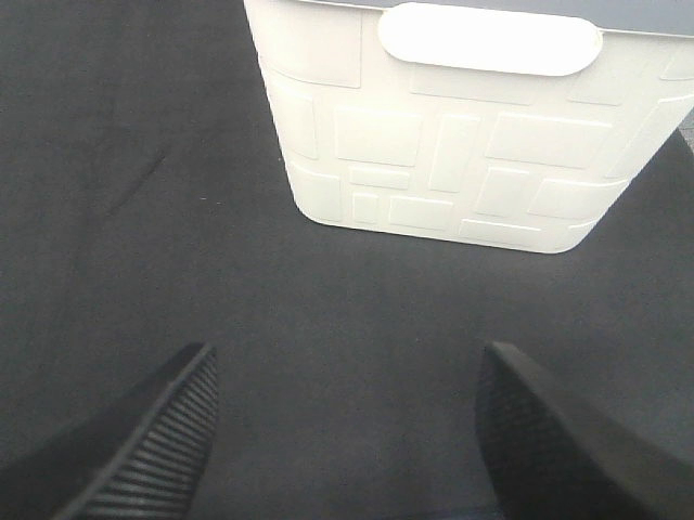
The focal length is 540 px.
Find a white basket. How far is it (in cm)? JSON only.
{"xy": [466, 142], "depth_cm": 28.9}
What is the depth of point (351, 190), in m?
0.346
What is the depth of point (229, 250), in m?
0.383
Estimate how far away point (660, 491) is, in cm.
6.6
